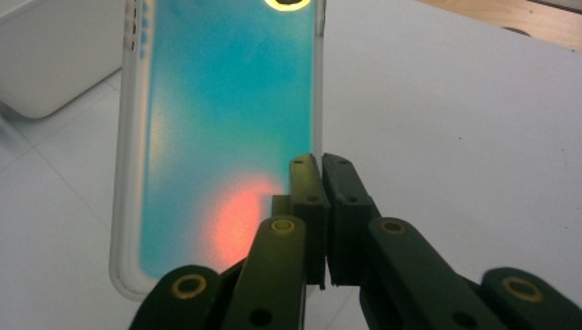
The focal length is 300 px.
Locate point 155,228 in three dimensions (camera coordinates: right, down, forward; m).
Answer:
(-0.044, 0.021, 0.097)

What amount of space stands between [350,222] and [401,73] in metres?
0.261

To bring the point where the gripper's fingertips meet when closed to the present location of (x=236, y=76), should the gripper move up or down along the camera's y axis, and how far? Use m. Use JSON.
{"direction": "up", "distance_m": 0.040}

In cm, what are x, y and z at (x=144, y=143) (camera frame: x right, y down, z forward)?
(-4.9, -0.7, 9.9)

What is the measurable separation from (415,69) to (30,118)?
1.285 feet

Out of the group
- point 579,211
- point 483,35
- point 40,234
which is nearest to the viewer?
point 579,211

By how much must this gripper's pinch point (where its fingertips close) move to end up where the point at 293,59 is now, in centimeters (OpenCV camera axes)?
(-0.8, -4.8, 0.6)

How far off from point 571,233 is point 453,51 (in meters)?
0.190

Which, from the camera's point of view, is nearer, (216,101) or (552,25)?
(216,101)

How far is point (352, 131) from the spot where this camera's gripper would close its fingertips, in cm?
15.8

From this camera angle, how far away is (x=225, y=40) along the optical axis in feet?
0.374

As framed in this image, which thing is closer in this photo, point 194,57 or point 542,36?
point 194,57

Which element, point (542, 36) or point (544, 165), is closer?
point (544, 165)

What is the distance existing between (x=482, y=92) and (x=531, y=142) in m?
0.060

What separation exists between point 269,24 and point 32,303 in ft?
0.812

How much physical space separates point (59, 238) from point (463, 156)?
326 mm

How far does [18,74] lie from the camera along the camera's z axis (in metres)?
0.258

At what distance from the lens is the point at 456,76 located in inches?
11.11

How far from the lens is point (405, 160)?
0.241m

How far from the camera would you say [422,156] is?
241 millimetres

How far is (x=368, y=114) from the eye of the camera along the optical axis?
0.268 metres

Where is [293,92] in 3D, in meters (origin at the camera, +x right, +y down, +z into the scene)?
(0.001, -0.028, 0.116)

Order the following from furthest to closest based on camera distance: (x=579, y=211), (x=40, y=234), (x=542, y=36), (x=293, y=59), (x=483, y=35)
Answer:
(x=542, y=36) > (x=483, y=35) > (x=40, y=234) > (x=579, y=211) > (x=293, y=59)

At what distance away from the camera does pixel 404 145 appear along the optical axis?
0.814ft

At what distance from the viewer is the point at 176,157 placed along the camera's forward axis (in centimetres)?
10.1

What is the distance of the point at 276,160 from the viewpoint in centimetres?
10.8

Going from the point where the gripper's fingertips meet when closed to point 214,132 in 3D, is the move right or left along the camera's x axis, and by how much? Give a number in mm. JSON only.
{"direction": "left", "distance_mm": 35}
